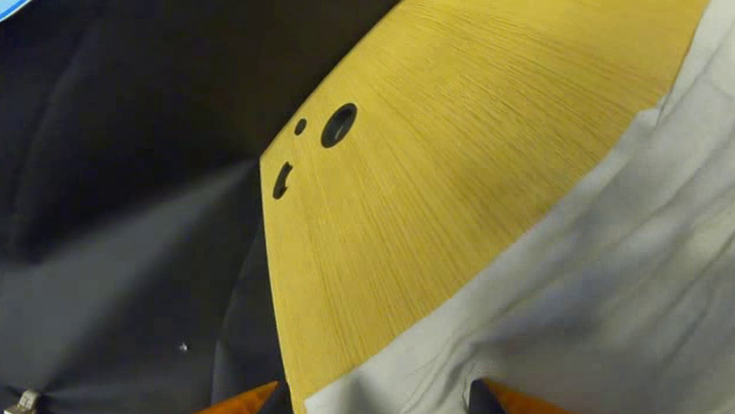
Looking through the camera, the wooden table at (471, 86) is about 263 mm away.
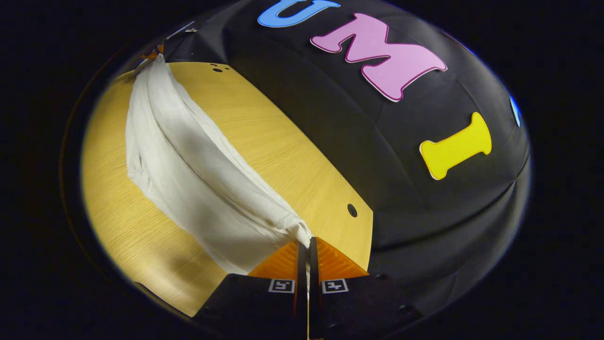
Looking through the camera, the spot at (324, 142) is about 521 mm away.
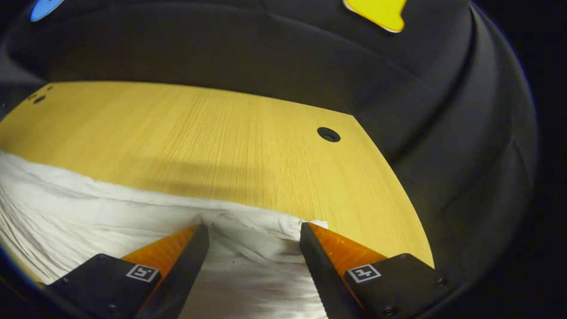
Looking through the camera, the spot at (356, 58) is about 360 mm away.
